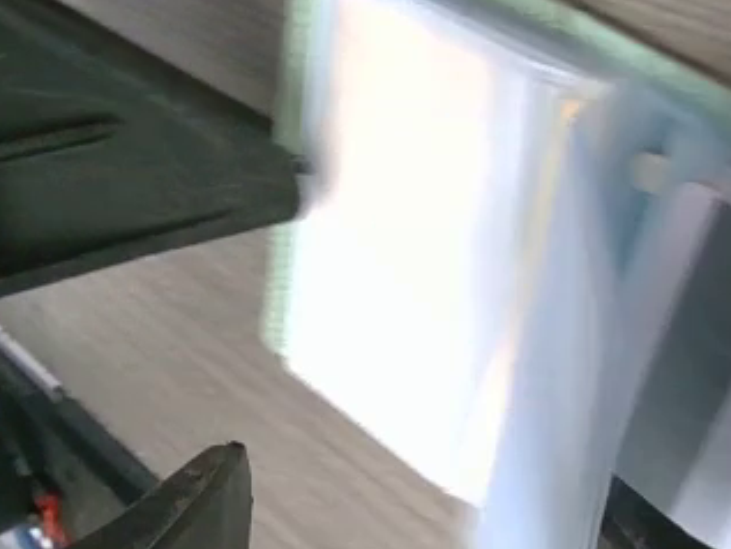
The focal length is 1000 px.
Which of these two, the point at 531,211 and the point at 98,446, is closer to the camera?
the point at 531,211

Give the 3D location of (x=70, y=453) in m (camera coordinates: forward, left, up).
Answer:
(0.376, 0.110, -0.068)

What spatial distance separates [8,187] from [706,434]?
127 mm

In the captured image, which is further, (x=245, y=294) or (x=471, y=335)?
(x=245, y=294)

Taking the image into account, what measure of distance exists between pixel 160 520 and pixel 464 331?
0.283 ft

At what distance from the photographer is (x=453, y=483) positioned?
20.2 cm

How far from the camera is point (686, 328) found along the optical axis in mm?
151

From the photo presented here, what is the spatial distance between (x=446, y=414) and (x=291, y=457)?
8.2 centimetres

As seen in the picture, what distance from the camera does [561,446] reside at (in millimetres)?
144

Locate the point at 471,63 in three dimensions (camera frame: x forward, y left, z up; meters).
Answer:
(0.165, -0.018, 0.034)

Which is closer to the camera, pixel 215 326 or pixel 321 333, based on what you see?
pixel 321 333

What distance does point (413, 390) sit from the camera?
0.658 feet

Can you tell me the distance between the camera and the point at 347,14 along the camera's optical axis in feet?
0.60

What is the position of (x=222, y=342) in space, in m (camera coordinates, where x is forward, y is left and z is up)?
(0.274, 0.039, -0.019)

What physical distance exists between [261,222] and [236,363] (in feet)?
0.29

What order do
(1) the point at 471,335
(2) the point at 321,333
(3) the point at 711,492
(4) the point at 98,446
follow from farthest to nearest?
(4) the point at 98,446 → (2) the point at 321,333 → (1) the point at 471,335 → (3) the point at 711,492

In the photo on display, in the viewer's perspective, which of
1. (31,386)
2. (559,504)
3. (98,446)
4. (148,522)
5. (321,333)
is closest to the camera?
(148,522)

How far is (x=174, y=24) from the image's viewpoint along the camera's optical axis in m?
0.24

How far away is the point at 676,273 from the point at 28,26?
11.4cm

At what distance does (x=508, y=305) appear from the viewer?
17.3 centimetres

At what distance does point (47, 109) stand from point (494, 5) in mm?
79

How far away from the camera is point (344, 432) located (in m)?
0.24

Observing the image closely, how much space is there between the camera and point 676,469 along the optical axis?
0.539 ft
